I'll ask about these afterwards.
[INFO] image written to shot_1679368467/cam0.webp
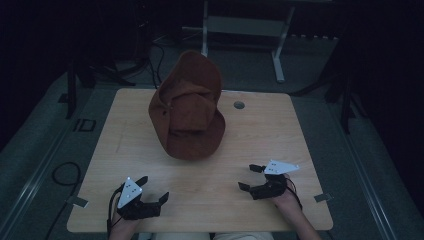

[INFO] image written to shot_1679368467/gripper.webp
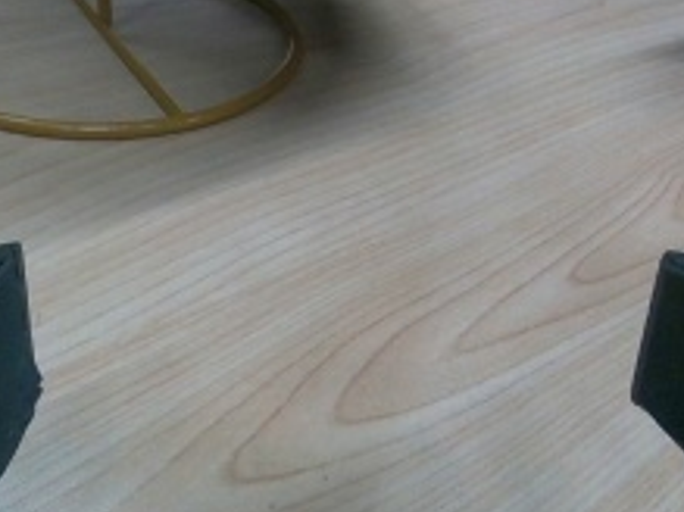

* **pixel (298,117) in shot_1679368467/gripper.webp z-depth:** 9.8 inches.
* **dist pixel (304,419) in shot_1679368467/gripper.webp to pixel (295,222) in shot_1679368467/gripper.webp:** 2.7 inches.
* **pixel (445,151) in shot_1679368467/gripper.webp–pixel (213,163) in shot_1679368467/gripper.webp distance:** 3.3 inches.
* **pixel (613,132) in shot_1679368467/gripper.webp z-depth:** 10.9 inches.
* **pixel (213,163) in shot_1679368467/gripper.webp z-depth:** 8.6 inches.
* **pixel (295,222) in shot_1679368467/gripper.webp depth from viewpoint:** 8.0 inches.
